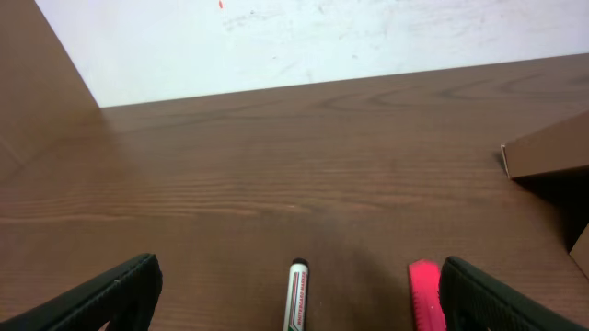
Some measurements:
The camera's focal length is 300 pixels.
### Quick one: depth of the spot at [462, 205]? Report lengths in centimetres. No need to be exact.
Maybe 30 centimetres.

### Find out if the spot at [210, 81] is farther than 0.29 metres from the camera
yes

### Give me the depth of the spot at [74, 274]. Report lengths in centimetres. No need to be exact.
About 31 centimetres.

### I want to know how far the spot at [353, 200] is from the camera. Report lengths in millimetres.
The spot at [353, 200] sits about 331 millimetres away.

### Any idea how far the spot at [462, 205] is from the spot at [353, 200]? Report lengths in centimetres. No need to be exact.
The distance is about 11 centimetres.

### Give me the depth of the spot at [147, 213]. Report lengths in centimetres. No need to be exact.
Close to 37 centimetres.

